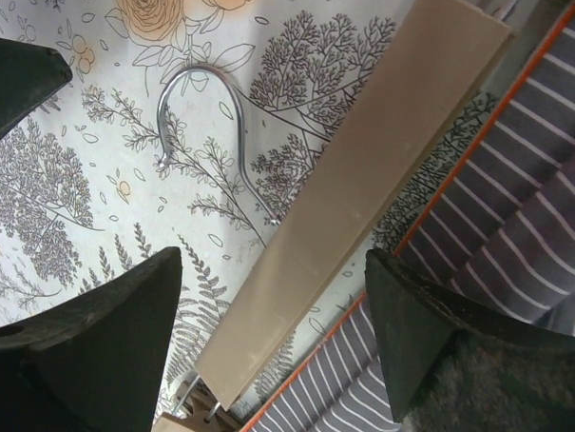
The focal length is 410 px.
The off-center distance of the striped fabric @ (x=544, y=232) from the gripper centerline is 0.071 metres right.
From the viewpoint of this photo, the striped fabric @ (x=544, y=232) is 0.106 metres away.
